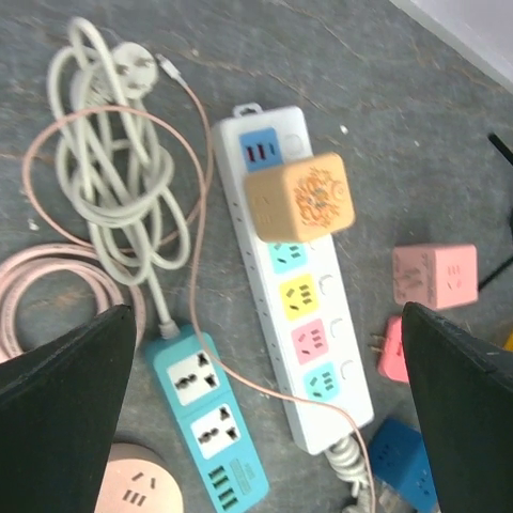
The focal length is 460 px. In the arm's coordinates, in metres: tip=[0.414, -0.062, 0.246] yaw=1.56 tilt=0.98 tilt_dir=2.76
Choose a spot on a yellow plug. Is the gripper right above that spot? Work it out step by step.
Yellow plug: at (297, 191)
Going straight down, the gripper lands at: (130, 284)
Gap right in the picture ≈ 0.097 m
Gap up in the picture ≈ 0.063 m
Picture right, in the arm's axes = (cos(yaw), sin(yaw)) = (cos(1.56), sin(1.56)) = (0.011, 1.000)
Picture up, in the arm's axes = (-sin(yaw), cos(yaw)) = (-1.000, 0.011)
Move = gap right × picture right + gap up × picture up = 0.097 × (0.011, 1.000) + 0.063 × (-1.000, 0.011) = (-0.062, 0.098) m
New position = tip + move = (0.414, -0.062) + (-0.062, 0.098) = (0.352, 0.036) m
Length of the move = √((-0.062)² + 0.098²) = 0.116 m
Lined up (within 0.02 m)? 0.116 ≥ 0.02, so no
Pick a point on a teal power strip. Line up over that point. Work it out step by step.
Teal power strip: at (193, 384)
Going straight down, the gripper lands at: (130, 284)
Gap right in the picture ≈ 0.046 m
Gap up in the picture ≈ -0.078 m
Picture right, in the arm's axes = (cos(yaw), sin(yaw)) = (cos(1.56), sin(1.56)) = (0.011, 1.000)
Picture up, in the arm's axes = (-sin(yaw), cos(yaw)) = (-1.000, 0.011)
Move = gap right × picture right + gap up × picture up = 0.046 × (0.011, 1.000) + (-0.078) × (-1.000, 0.011) = (0.079, 0.045) m
New position = tip + move = (0.414, -0.062) + (0.079, 0.045) = (0.493, -0.017) m
Length of the move = √(0.079² + 0.045²) = 0.091 m
Lined up before moving (within 0.02 m)? 0.091 ≥ 0.02, so no
